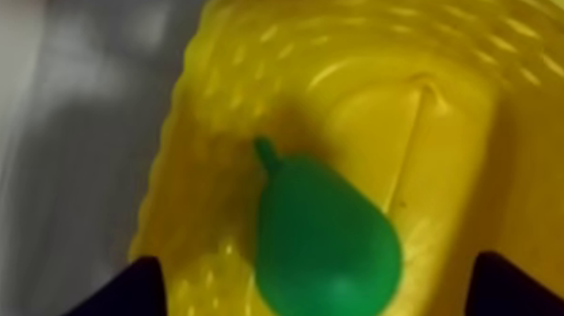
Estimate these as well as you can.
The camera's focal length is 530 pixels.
Estimate how far from the lens the basket near (553,113) is. In mm, please. Return JSON.
=> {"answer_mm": 234}
Please compute the straight-line distance between the spot at pixel (540,236) and the basket near (553,113). In mm, please. Return JSON.
=> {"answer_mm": 62}
how far away is the spot at pixel (533,145) from the spot at pixel (396,11)
In mm, please. Return JSON.
=> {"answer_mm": 102}
Camera distance of the spot at pixel (243,311)? In mm, please. Return JSON.
=> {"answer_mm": 283}
